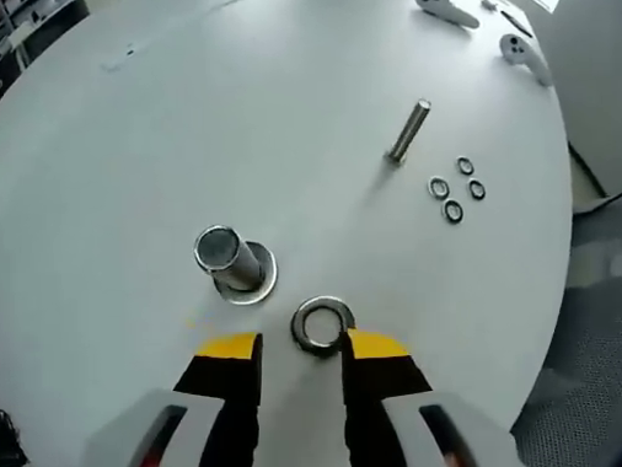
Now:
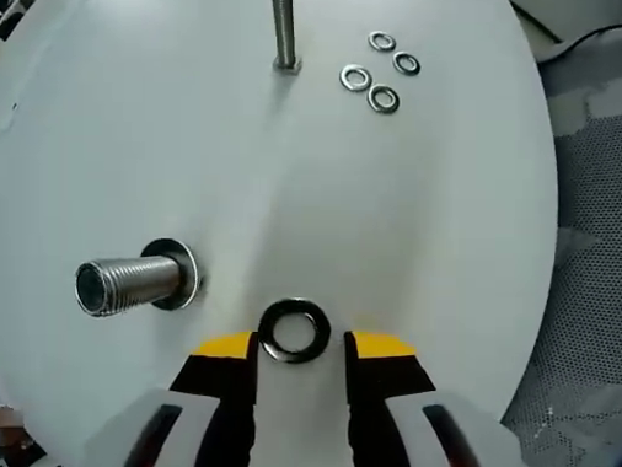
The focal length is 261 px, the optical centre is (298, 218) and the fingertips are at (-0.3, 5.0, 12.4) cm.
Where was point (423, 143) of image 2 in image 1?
[468, 253]
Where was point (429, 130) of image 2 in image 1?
[475, 245]
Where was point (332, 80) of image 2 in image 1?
[421, 182]
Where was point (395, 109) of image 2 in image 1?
[457, 222]
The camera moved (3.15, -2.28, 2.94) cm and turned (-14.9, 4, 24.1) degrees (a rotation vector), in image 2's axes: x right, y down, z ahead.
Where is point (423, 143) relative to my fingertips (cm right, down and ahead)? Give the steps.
In image 1: (468, 253)
Lens distortion: significant, but it mostly cancels in the depth
Corrected for the turn = (468, 253) rotated by (14.9, -4, -24.1) degrees = (434, 118)
Parallax in y = 118 − 143 = -25 px
Pixels from centre = 118 − 218 = -100 px
Depth = (focal length × move down − pixels from centre × move ahead) ÷ parallax = (261 × (-2.28) − (-100) × 2.94) ÷ (-25) = (-595.08 − (-294)) ÷ (-25) = -301.08 ÷ (-25) = 12.0 cm
Right of the camera ≈ 6.5 cm
Down from the camera ≈ -3.9 cm
From the fingertips = (right, down, depth) − fingertips = (6.5, -3.9, 12.0) − (-0.3, 5.0, 12.4) = (6.8, -8.9, -0.4) cm
Would closing now pinch that exact spot? no
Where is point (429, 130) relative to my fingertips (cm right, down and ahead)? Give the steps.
In image 1: (475, 245)
Lens distortion: significant, but it mostly cancels in the depth
Corrected for the turn = (475, 245) rotated by (14.9, -4, -24.1) degrees = (438, 108)
Parallax in y = 108 − 130 = -22 px
Pixels from centre = 108 − 218 = -110 px
Depth = (focal length × move down − pixels from centre × move ahead) ÷ parallax = (261 × (-2.28) − (-110) × 2.94) ÷ (-22) = (-595.08 − (-323.4)) ÷ (-22) = -271.68 ÷ (-22) = 12.3 cm
Right of the camera ≈ 7.1 cm
Down from the camera ≈ -4.8 cm
From the fingertips = (right, down, depth) − fingertips = (7.1, -4.8, 12.3) − (-0.3, 5.0, 12.4) = (7.4, -9.8, -0.1) cm
Would closing now pinch that exact spot? no
